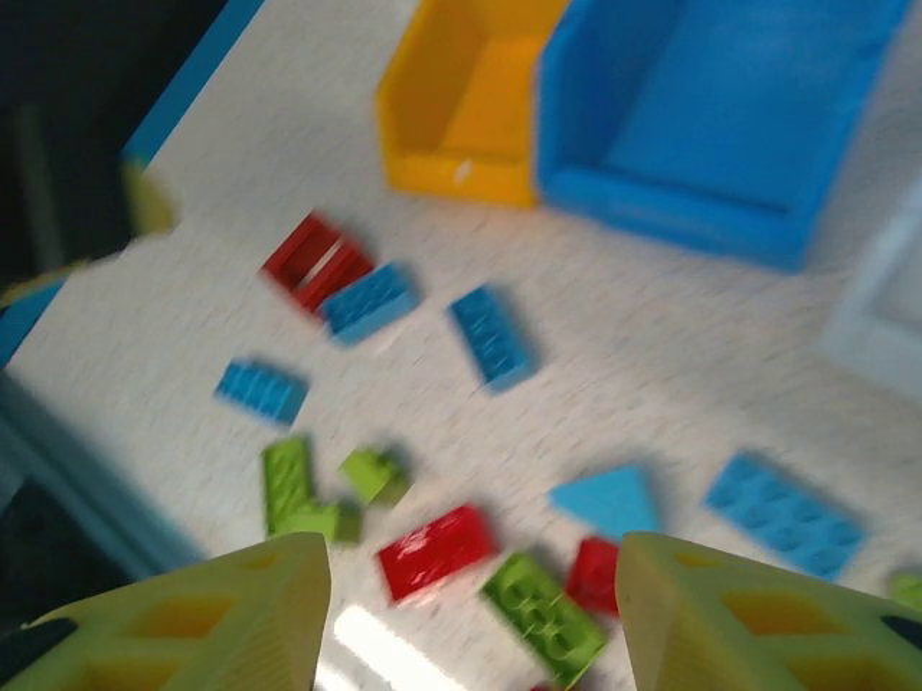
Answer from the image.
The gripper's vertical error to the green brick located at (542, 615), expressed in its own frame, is 6.9 in down.
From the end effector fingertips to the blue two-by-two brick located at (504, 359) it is 9.8 in.
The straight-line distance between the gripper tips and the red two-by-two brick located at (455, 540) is 9.1 in.
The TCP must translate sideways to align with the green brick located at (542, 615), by 1.5 in to the right.
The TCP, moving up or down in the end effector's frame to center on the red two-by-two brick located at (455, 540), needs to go 6.3 in down.
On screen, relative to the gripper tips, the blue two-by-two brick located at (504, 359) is higher.
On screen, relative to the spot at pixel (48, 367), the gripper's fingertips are lower.
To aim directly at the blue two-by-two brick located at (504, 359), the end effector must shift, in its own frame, down.
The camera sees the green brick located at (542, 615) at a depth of 11.3 in.
